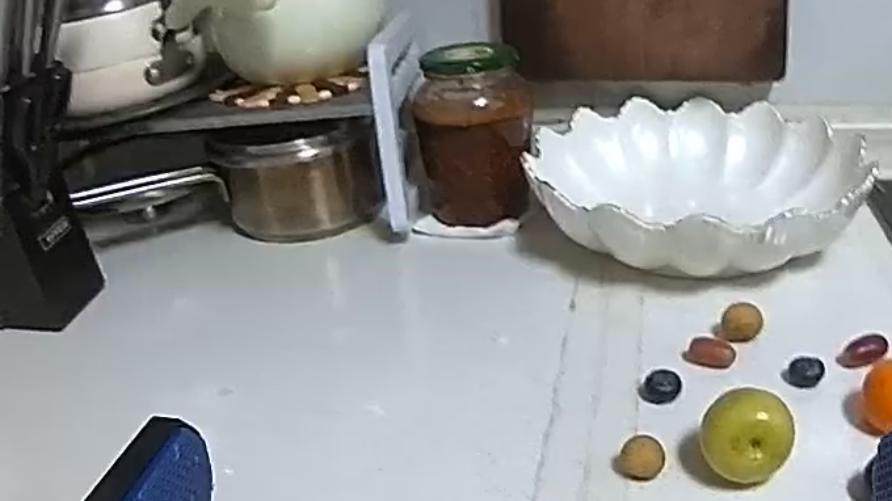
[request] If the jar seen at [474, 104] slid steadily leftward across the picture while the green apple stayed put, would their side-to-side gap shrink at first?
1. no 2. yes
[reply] 1
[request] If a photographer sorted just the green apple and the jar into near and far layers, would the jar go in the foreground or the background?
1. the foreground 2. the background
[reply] 2
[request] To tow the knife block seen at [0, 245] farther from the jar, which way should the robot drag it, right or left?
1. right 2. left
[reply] 2
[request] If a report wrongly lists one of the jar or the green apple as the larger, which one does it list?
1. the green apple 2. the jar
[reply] 1
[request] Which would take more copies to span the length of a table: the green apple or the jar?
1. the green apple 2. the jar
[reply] 1
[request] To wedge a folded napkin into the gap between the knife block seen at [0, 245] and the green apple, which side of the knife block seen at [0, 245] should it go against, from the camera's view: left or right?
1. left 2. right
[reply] 2
